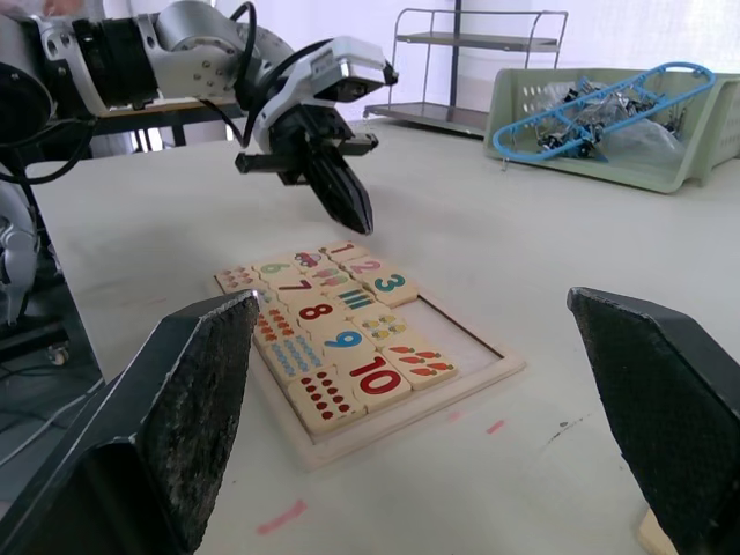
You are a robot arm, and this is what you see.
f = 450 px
Tell me if pixel column 334, row 389 is farther away than pixel column 347, row 97. Return a boolean.
Answer: False
Where along the depth axis is pixel column 642, row 355, counting from the camera? No need to be exact.
Answer: 8cm.
Please tell me the depth of pixel column 158, row 334 as seen from the camera. No need to be exact.
Answer: 7cm.
Depth of pixel column 491, row 290 from the viewer? No need to be exact.
Answer: 31cm.
Compute the depth of pixel column 622, row 342 in camera coordinates. No need to be exact.
Answer: 8cm.
How far does the camera sit from pixel column 135, row 35? No need to be exact.
Answer: 32cm.
